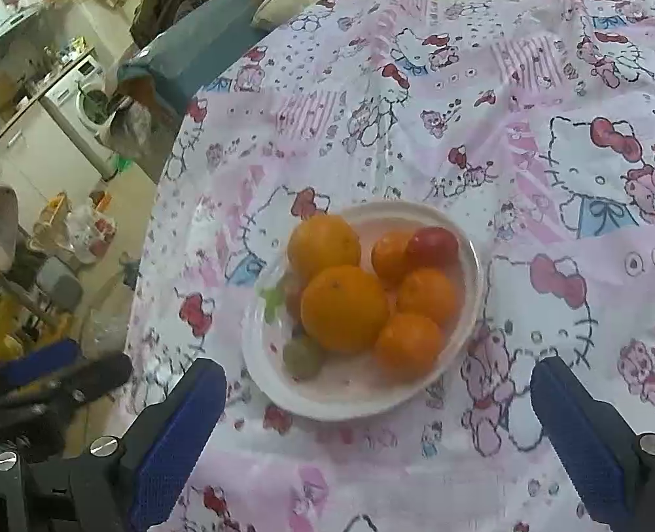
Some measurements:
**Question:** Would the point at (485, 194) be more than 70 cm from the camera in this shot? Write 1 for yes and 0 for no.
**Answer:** 0

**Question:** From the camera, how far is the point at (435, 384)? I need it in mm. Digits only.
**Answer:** 255

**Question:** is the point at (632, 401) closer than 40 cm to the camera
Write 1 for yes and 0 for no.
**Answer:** 1

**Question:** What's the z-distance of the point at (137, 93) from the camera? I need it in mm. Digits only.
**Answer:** 525

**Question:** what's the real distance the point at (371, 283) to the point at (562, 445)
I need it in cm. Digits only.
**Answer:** 21.0

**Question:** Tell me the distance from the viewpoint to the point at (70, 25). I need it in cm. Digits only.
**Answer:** 212.0

